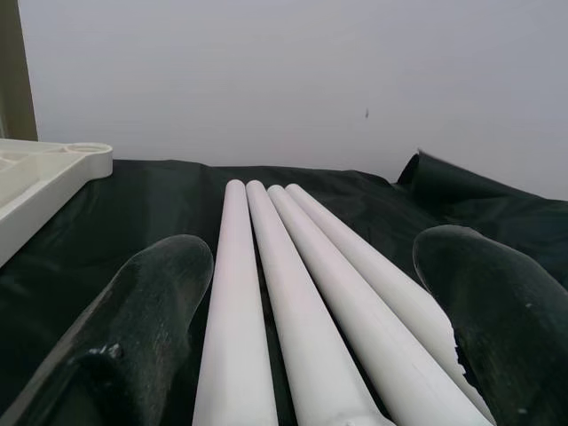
> From this vantage point, how far off is pixel (415, 216) (mm)? Format: JSON
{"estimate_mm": 466}
> Could you check which is nearer to the camera, pixel (33, 14) or pixel (518, 324)? Format: JSON
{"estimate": "pixel (518, 324)"}
> How far into the scene is pixel (360, 179), counting from the camera (mm)? Format: JSON
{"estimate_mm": 559}
> Checking: how far is pixel (518, 324) from pixel (360, 179) (mm)? Format: JSON
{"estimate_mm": 506}
> In three-dimensional space, how far apart are pixel (237, 187) and pixel (54, 242) (mm)? Format: JSON
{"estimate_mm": 202}
> Need depth of pixel (237, 187) from the camera. Report lengths in mm. Format: JSON
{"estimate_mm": 439}
> How far is pixel (170, 23) from me, looking through this camera (mm)? Format: JSON
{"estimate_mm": 528}
